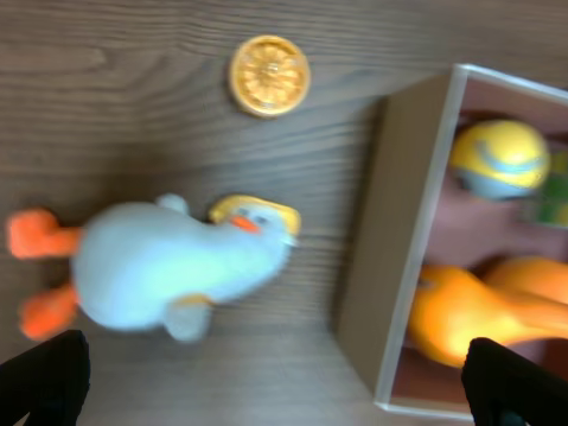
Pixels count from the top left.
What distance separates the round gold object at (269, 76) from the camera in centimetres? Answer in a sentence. The estimated depth of the round gold object at (269, 76) from the camera is 25 centimetres.
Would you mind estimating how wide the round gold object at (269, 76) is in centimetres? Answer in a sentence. A gripper closing on the round gold object at (269, 76) needs an opening of about 5 centimetres.
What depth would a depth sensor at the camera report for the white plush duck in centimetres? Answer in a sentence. The camera is separated from the white plush duck by 21 centimetres.
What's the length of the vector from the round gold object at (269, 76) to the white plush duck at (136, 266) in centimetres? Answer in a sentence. distance from the round gold object at (269, 76) to the white plush duck at (136, 266) is roughly 14 centimetres
